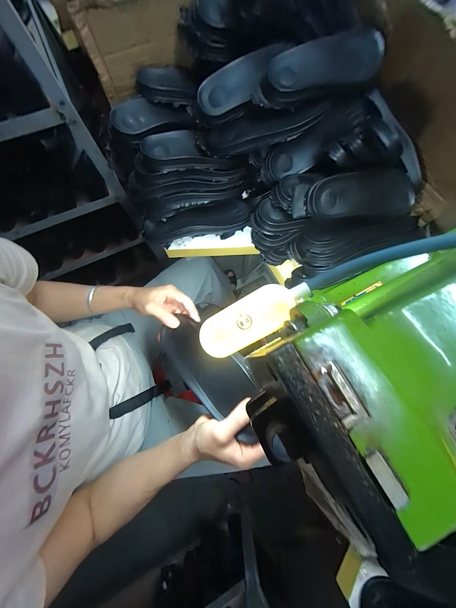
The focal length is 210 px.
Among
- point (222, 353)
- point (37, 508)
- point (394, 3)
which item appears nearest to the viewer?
point (222, 353)

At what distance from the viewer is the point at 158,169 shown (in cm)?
40.3

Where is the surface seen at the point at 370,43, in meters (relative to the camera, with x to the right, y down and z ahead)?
(0.252, -0.462, 0.369)

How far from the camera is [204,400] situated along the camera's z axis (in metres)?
0.30

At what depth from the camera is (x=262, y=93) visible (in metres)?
0.37

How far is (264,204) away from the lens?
1.378 ft

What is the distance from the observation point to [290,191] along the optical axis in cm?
40.7

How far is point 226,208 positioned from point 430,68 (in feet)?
1.37

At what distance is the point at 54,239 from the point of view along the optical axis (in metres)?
0.81

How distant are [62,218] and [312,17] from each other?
31.11 inches

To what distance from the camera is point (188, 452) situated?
27.6cm

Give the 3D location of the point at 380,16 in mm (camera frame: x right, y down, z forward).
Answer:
(266, -501, 363)

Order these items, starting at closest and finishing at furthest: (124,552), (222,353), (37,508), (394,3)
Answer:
(222,353) < (37,508) < (394,3) < (124,552)

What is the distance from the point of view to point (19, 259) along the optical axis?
0.28 meters

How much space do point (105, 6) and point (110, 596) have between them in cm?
172.0

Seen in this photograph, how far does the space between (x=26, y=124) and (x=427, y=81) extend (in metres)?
0.82

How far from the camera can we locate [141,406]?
43.8cm

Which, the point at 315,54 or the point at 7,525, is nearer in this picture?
the point at 7,525

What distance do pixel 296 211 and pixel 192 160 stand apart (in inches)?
8.81

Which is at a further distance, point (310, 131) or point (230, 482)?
point (230, 482)

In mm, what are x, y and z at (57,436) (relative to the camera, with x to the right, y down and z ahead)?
(-191, 148, 233)

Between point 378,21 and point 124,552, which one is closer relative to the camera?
point 378,21

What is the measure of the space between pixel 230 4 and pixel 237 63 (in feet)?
0.30
